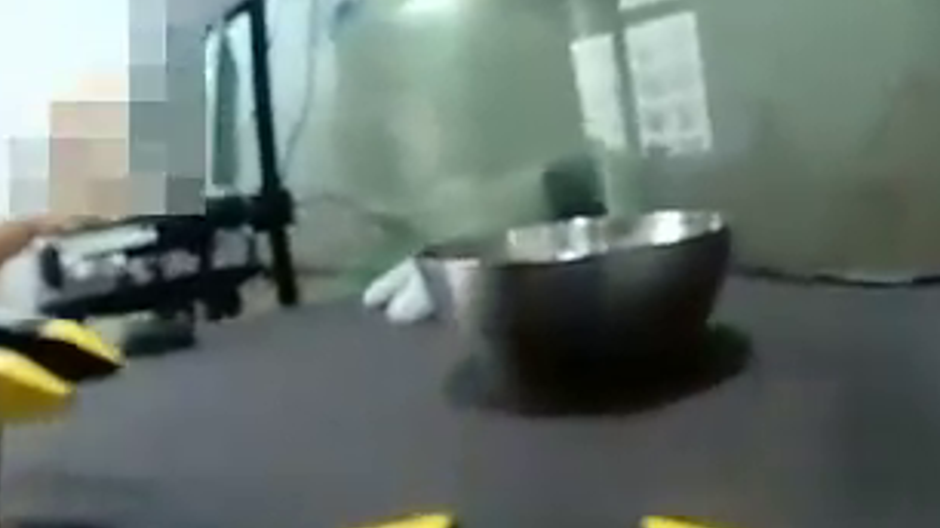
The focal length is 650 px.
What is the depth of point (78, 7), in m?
2.17
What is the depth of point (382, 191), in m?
1.28
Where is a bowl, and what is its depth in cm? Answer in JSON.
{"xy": [597, 296], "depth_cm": 31.3}
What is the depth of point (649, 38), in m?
0.77
